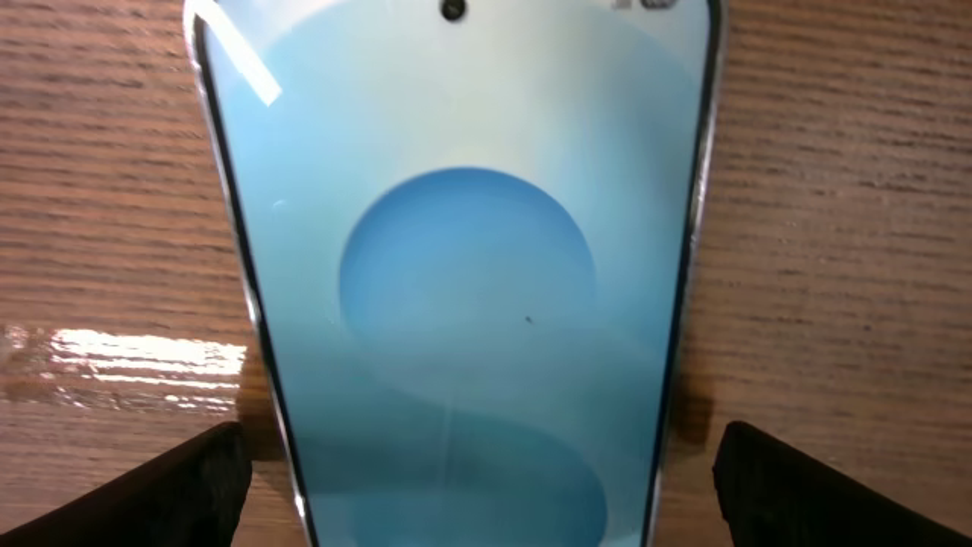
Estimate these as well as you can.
how far left right up down to get on the phone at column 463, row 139
(a) left by 0.3 cm; down by 5.8 cm (b) left by 0.3 cm; up by 5.8 cm
b
How much more forward travel do the fingers need to be level with the phone?
0.6 cm
